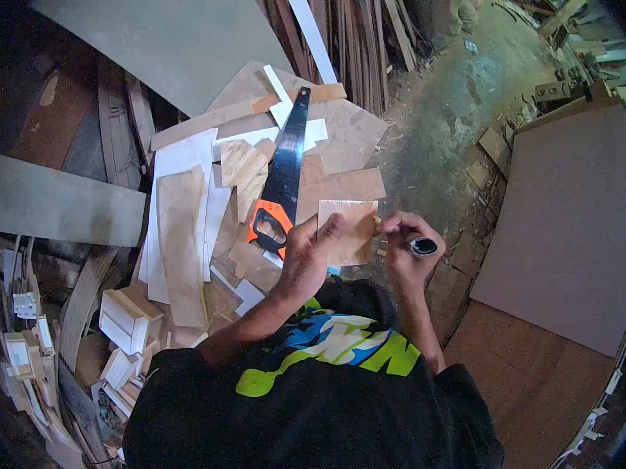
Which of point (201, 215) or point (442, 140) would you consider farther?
point (442, 140)

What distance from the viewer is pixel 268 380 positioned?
212mm

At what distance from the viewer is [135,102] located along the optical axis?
53.4 cm

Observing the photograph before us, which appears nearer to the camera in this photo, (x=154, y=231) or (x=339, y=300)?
(x=339, y=300)

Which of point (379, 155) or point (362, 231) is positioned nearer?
point (362, 231)

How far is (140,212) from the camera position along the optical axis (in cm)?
71.8

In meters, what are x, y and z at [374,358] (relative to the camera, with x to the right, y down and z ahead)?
(0.082, 0.164, 0.279)

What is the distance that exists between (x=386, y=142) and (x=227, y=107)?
3.496 ft

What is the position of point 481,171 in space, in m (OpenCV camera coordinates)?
(1.172, -0.440, 1.334)

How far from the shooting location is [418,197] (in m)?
1.38

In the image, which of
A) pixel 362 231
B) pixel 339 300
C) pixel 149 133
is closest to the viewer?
pixel 362 231

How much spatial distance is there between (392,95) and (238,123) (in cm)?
119.8

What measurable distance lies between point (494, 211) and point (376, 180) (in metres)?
1.26

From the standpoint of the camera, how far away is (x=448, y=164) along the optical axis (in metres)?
1.36

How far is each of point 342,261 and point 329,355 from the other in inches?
4.97

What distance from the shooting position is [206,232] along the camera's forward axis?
65.5 centimetres

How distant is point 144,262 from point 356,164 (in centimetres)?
73.5

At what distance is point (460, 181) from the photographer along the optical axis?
4.433 feet

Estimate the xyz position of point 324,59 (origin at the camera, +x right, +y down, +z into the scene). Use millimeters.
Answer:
(49, -772, 855)

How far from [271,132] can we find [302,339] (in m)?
0.57

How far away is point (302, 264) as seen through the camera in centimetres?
26.4

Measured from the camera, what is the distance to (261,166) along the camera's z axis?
0.63 meters

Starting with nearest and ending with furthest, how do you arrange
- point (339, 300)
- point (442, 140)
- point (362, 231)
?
point (362, 231)
point (339, 300)
point (442, 140)
